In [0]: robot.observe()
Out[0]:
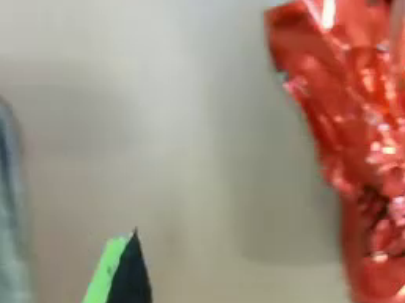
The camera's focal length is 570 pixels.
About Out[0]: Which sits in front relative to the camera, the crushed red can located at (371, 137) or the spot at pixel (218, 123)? crushed red can located at (371, 137)
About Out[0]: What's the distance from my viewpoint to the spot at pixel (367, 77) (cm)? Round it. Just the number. 17
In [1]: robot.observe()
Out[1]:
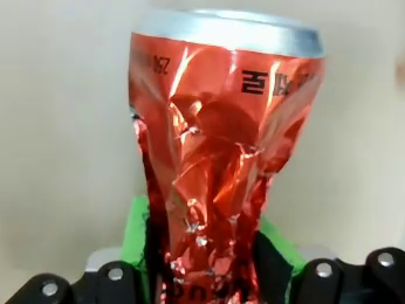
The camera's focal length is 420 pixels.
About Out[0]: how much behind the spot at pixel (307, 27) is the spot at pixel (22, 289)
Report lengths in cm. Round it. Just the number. 6
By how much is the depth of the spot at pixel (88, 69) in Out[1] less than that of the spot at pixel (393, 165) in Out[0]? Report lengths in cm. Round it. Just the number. 3
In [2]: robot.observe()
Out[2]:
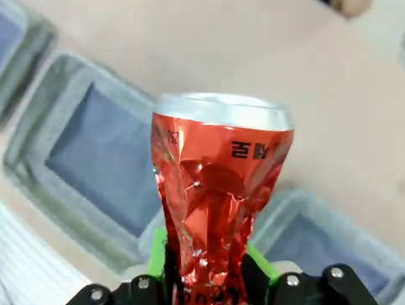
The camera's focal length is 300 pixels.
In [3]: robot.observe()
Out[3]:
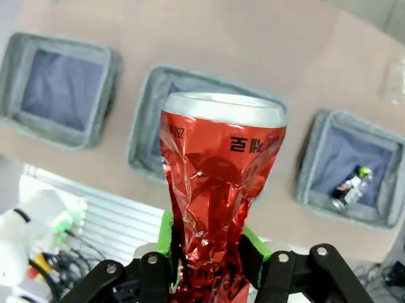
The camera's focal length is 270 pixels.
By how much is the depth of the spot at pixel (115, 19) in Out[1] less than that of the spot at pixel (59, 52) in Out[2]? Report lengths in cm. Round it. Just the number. 24
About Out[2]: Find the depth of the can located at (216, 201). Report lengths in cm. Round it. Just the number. 10
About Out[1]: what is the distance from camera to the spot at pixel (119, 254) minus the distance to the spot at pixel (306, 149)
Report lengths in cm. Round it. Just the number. -5
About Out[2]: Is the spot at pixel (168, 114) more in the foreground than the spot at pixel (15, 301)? yes
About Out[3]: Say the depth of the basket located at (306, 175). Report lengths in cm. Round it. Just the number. 54
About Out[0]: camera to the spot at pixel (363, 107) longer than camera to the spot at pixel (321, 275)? no
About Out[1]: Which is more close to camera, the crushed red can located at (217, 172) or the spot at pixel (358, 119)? crushed red can located at (217, 172)
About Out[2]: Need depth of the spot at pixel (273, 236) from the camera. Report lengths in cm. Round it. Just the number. 42
